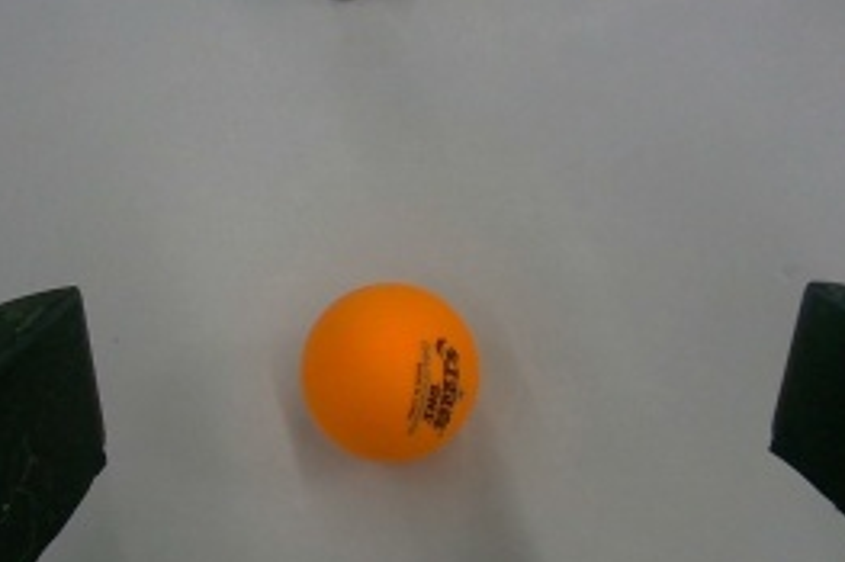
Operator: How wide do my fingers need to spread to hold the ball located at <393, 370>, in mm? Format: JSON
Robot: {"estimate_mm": 38}
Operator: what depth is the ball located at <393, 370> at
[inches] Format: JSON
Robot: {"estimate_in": 5.6}
